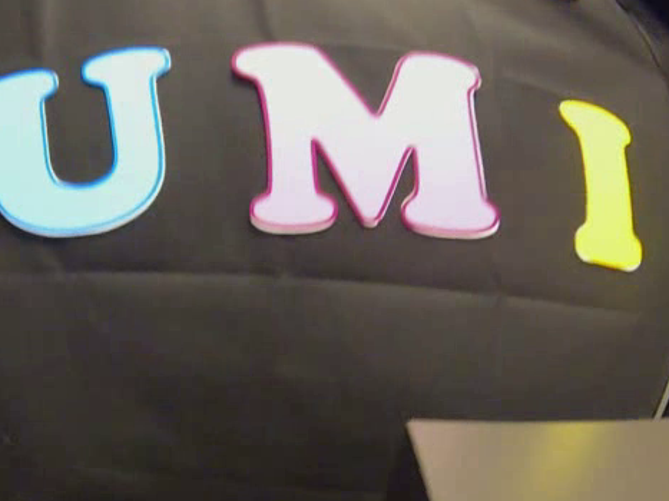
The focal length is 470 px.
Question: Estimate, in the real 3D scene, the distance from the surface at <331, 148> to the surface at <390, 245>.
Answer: 16.9 cm

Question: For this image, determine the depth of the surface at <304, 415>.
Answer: 66.7 cm

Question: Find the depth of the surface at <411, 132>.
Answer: 65.8 cm

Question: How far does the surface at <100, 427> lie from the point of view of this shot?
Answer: 63.4 cm

